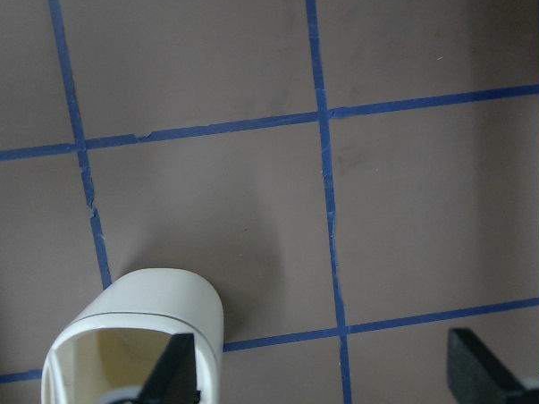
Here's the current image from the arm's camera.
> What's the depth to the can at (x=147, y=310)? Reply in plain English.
From the lens, the can at (x=147, y=310) is about 312 mm away.
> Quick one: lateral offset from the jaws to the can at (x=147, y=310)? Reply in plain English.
I need to move sideways to line up with the can at (x=147, y=310), and the move is 119 mm left.
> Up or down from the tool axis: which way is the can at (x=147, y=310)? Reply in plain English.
To aim directly at the can at (x=147, y=310), the end effector must shift, in its own frame, down.
